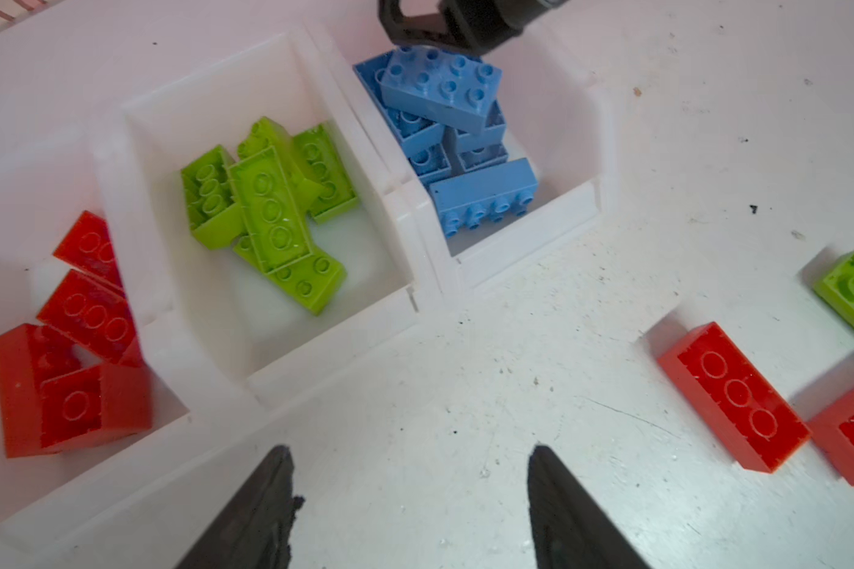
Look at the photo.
Prompt: Using only one horizontal arrow key, which one, left or right, walks a crosshair from the lime green lego at pixel (x=339, y=198) onto the red rectangular plastic brick at pixel (x=737, y=402)?
Response: right

Prompt: From which side should air be blown at the red rectangular plastic brick at pixel (x=737, y=402) to move it toward the photo's middle, right or left?
Response: right

Prompt: After a quarter turn clockwise of the image, which of the red rectangular plastic brick at pixel (x=737, y=402) or the lime green lego at pixel (x=339, y=198) lies closer to the right edge?
Response: the lime green lego

